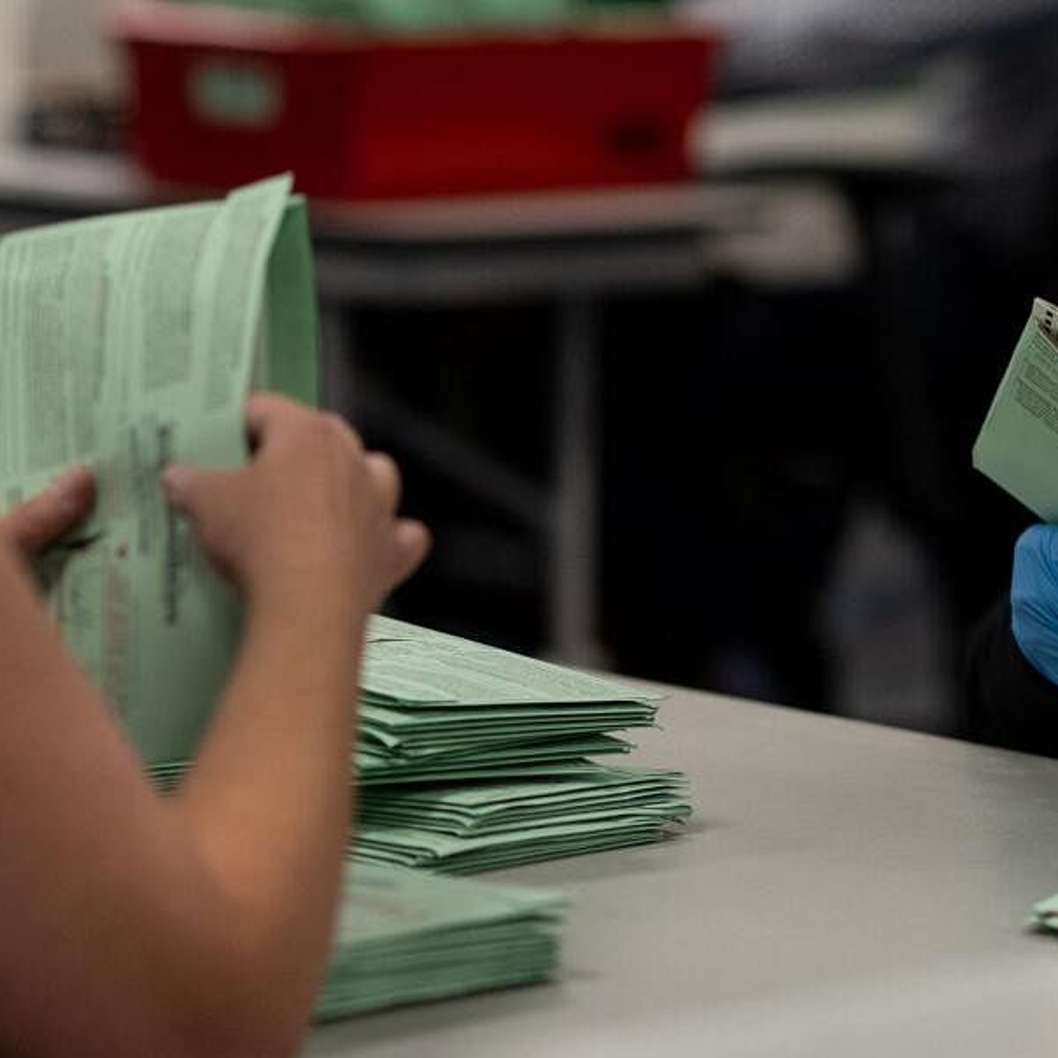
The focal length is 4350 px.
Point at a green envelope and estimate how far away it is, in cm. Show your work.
Position in the image: (141, 409)
Opposite edges: (141, 754), (170, 207)
Size in the image = sqrt((170 - 141)^2 + (754 - 207)^2) = 548 px
Physical size ≈ 28.2 cm
Distance = focal length * physical size / size in the image = 4350 * 28.2 / 548 = 223.9 cm
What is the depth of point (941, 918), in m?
2.384
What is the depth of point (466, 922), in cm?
223.5
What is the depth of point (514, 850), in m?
2.476
